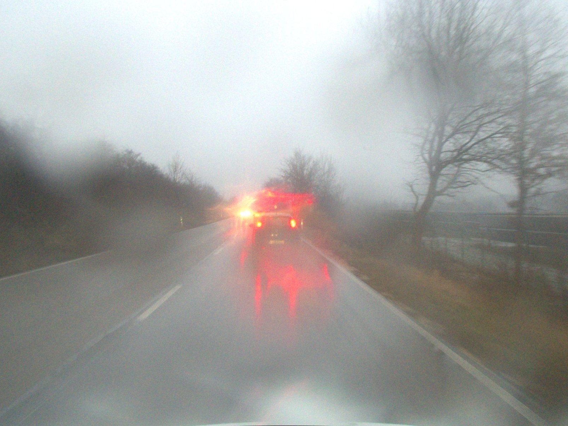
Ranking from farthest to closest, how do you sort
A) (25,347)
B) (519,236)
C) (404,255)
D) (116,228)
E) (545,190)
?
1. (116,228)
2. (404,255)
3. (545,190)
4. (519,236)
5. (25,347)

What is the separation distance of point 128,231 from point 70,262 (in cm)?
2058

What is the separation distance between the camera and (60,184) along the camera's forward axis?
93.5 ft

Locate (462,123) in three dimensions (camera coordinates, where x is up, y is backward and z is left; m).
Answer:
(3.43, -22.87, -7.11)

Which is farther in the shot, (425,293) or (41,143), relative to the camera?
(41,143)

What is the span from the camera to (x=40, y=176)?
26.5 metres

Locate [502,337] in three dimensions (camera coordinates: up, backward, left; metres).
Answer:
(-1.52, -7.34, -2.79)

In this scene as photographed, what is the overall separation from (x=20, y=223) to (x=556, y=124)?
20.2 m

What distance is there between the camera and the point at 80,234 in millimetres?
27677

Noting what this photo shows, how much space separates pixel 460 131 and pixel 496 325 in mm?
16512

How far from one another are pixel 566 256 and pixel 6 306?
12254mm

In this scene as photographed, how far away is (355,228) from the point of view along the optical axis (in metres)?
36.2

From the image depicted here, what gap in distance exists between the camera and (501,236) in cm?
1645

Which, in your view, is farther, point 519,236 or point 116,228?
point 116,228

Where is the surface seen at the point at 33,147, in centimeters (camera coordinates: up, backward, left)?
(296, -2716, 1188)

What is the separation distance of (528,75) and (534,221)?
16.7ft

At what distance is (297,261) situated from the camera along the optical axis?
1863 cm

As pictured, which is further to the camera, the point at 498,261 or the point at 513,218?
the point at 513,218

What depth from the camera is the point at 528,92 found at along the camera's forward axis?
17.9 metres

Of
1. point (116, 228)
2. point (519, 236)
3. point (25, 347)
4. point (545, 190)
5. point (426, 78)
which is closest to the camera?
point (25, 347)

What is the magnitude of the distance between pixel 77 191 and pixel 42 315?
867 inches

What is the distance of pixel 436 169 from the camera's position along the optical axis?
90.1 feet

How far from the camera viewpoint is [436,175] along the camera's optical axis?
89.8 feet
